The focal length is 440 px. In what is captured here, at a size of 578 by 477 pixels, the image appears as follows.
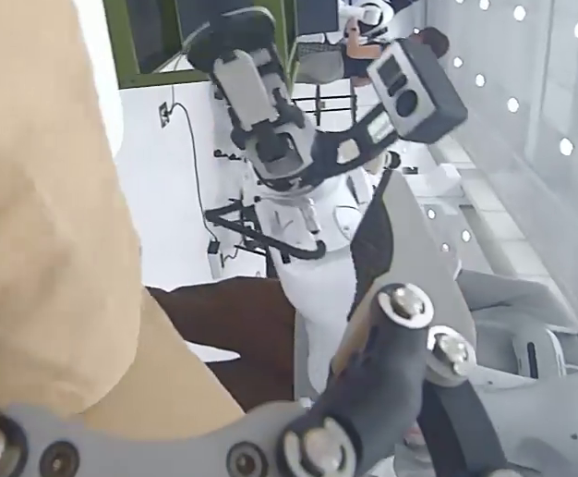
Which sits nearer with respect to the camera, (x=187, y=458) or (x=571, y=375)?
(x=187, y=458)

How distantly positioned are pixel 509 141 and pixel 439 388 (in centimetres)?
697.2

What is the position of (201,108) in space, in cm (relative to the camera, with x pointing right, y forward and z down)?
(-54.8, 284.6, -84.8)

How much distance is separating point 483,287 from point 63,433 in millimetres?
1184

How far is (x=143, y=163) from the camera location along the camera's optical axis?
6.757ft

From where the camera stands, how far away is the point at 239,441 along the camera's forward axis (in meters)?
0.066

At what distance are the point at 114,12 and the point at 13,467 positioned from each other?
0.948 metres

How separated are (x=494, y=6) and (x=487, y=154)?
6.418ft

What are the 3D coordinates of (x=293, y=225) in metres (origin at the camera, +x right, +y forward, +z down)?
(0.004, 0.424, -0.012)

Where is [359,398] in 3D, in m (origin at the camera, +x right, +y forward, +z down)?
(0.010, 0.076, 0.023)

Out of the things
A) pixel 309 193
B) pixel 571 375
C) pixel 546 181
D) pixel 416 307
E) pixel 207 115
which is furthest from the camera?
pixel 546 181

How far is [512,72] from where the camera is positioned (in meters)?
6.134

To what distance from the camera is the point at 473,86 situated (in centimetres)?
677.3

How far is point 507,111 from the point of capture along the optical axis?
632.5 centimetres

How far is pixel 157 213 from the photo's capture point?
2.254 m

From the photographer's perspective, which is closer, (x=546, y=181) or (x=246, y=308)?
(x=246, y=308)

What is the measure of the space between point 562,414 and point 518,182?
20.741 ft

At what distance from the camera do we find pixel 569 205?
5.705 metres

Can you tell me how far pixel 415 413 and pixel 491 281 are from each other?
1.162 metres

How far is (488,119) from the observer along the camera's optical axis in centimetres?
662.7

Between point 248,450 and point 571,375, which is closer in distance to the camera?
point 248,450

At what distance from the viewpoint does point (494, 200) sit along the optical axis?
6.523 meters

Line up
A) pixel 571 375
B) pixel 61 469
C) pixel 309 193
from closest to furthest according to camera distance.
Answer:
1. pixel 61 469
2. pixel 309 193
3. pixel 571 375
